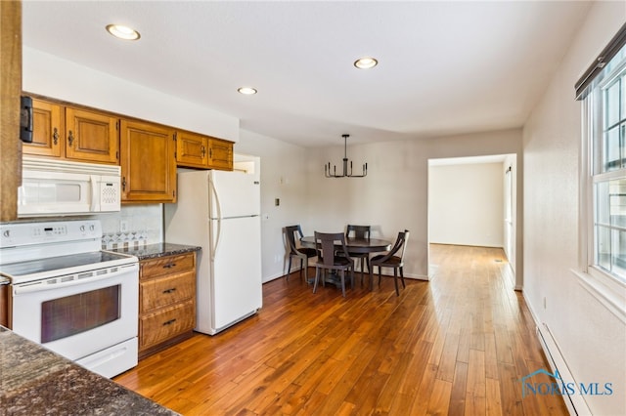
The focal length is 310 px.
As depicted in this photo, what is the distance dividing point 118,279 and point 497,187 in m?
8.93

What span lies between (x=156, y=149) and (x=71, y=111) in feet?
2.25

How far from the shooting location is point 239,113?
3609mm

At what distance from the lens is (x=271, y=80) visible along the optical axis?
8.60ft

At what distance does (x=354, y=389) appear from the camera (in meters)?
2.17

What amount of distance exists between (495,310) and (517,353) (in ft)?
3.65

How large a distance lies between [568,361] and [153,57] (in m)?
3.57

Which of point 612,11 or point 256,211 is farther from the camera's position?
point 256,211

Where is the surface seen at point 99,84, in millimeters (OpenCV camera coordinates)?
(-1705, -987, 2434)

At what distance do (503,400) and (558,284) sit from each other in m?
0.99

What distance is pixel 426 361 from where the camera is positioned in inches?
100

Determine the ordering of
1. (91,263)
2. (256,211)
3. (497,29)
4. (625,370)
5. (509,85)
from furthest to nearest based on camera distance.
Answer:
(256,211)
(509,85)
(91,263)
(497,29)
(625,370)

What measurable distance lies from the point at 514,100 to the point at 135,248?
4.06 meters

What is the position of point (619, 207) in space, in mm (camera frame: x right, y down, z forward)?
(1574, -3, 1565)

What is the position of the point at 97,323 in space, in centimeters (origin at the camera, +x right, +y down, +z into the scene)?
(-155, 83, 219)

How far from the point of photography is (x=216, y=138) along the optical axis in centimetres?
351

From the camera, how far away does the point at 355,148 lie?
5672mm

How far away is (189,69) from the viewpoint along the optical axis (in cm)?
240

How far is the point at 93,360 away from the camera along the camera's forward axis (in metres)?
2.14

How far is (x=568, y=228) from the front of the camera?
2.11 meters

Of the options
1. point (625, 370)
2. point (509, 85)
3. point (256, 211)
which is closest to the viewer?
point (625, 370)

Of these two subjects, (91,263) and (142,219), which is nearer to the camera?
(91,263)
